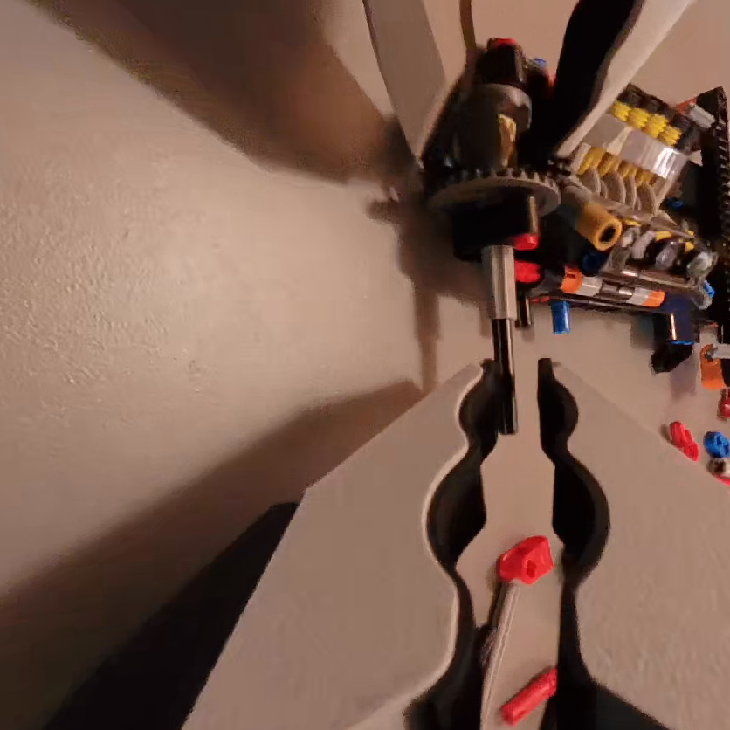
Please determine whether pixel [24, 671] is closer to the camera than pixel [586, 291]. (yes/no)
yes
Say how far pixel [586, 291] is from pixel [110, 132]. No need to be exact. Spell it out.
four inches
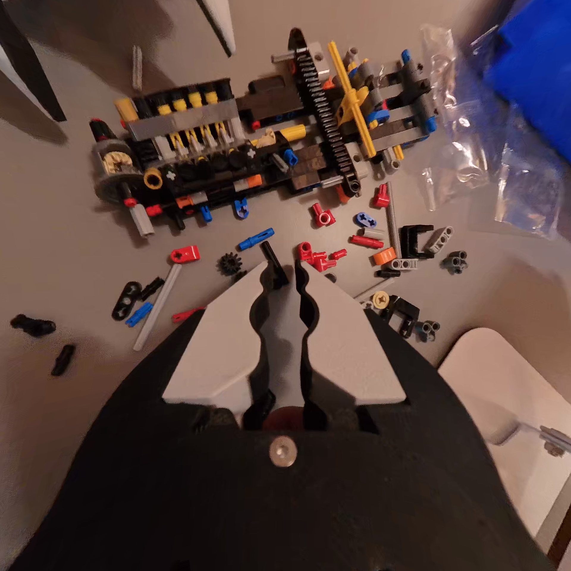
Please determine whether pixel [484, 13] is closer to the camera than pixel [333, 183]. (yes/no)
no
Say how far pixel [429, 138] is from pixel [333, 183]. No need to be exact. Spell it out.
four inches
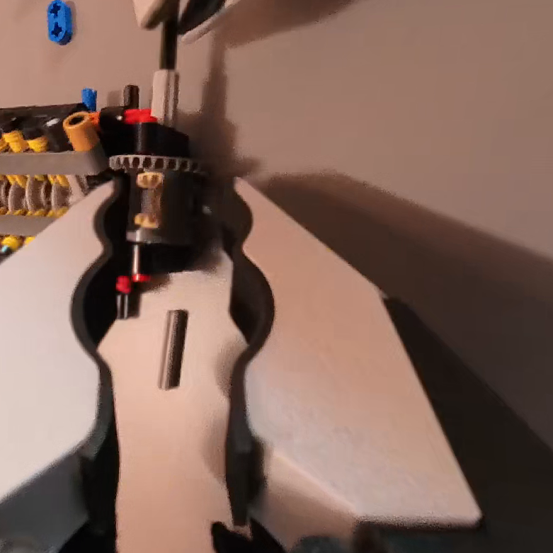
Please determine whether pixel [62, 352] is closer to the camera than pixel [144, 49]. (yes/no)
yes
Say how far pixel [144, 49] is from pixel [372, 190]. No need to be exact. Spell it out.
three inches
